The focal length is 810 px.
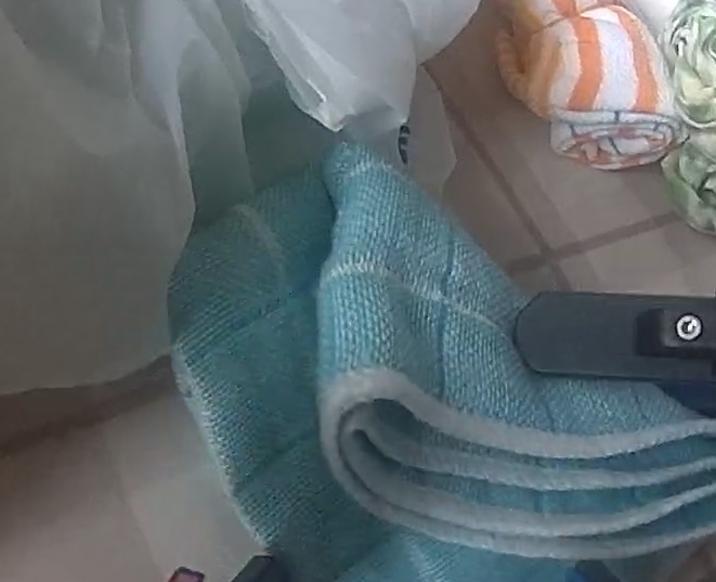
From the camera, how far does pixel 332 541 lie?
0.146m

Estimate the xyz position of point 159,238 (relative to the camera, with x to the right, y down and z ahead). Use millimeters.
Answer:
(-36, -10, 142)

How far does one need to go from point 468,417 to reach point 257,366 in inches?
1.59

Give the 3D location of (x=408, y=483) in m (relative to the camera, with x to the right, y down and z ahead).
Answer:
(0.009, 0.035, 0.143)

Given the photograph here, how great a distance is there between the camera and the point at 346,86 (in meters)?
0.152

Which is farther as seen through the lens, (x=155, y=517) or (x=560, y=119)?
(x=560, y=119)

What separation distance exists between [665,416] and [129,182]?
0.110 m

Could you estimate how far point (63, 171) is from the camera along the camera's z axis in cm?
12.6

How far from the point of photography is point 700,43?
22.1cm

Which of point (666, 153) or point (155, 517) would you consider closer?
point (155, 517)

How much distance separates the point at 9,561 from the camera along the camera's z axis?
134mm

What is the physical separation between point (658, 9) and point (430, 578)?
0.295 metres

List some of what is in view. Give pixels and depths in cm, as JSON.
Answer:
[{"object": "folded blue towel", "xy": [420, 343], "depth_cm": 14.6}]

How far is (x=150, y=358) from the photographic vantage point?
0.154 m

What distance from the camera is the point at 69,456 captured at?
0.149 meters

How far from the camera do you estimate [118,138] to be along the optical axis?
0.130 meters

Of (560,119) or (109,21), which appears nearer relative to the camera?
(109,21)
